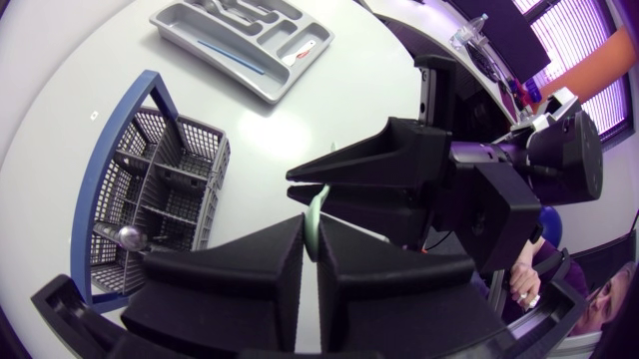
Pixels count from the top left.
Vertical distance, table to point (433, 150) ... 286 mm
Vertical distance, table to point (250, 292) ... 312 mm
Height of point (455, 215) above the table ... 276 mm
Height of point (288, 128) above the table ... 0 mm
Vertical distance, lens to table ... 358 mm
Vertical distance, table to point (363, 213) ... 245 mm
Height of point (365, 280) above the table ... 320 mm
